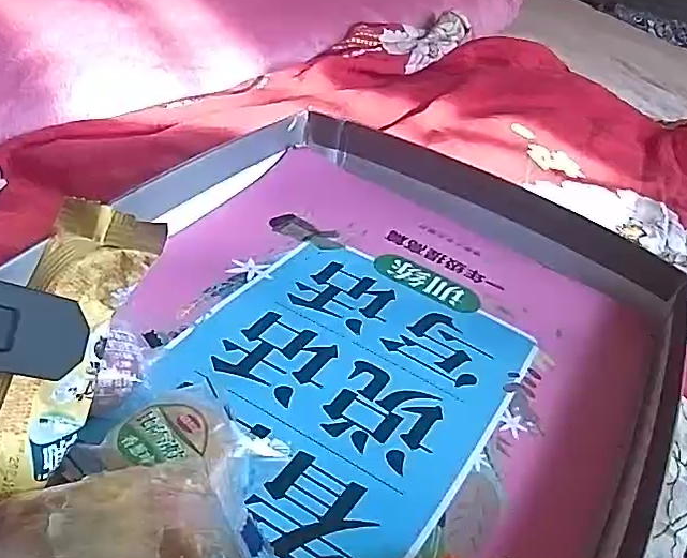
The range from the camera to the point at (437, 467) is 209 mm.
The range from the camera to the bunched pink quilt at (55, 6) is 367 mm.
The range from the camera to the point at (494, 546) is 188 mm.
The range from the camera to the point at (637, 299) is 305 mm.
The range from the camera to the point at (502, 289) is 300 mm.
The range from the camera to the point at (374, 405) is 226 mm.
